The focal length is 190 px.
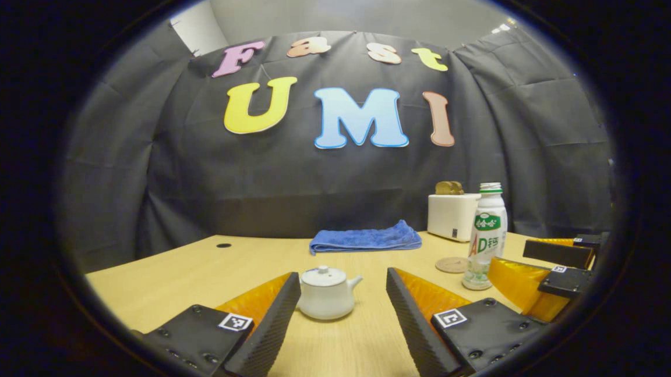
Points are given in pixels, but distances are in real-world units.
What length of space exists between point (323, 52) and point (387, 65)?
0.368 meters

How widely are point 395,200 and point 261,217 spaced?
554mm

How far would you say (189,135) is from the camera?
2.313 feet

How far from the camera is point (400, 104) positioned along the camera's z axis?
2.440ft

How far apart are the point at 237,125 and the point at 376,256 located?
82.8 centimetres

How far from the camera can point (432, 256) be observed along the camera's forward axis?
431 mm

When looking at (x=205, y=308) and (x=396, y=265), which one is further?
(x=396, y=265)

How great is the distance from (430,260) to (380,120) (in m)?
0.632

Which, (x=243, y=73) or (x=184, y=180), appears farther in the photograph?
(x=243, y=73)

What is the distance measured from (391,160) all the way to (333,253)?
461mm

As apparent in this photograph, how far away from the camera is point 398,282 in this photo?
110 millimetres

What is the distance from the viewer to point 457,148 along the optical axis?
746 millimetres

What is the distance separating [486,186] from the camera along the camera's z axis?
0.222 m

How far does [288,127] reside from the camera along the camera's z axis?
737 millimetres

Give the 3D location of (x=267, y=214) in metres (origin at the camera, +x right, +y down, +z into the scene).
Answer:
(-0.281, 0.122, 0.718)

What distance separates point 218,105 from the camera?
0.741 meters

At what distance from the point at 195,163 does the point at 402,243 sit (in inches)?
37.50

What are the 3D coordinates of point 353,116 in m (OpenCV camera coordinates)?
(0.076, -0.345, 0.730)

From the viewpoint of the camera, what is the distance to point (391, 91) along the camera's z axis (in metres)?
0.745

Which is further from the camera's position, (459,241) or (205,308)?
(459,241)

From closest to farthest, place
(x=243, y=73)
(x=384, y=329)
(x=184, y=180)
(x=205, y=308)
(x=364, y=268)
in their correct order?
(x=205, y=308)
(x=384, y=329)
(x=364, y=268)
(x=184, y=180)
(x=243, y=73)

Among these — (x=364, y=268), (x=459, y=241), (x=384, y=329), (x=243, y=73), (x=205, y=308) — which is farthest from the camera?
(x=243, y=73)

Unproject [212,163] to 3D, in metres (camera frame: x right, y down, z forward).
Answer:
(-0.556, -0.132, 0.708)
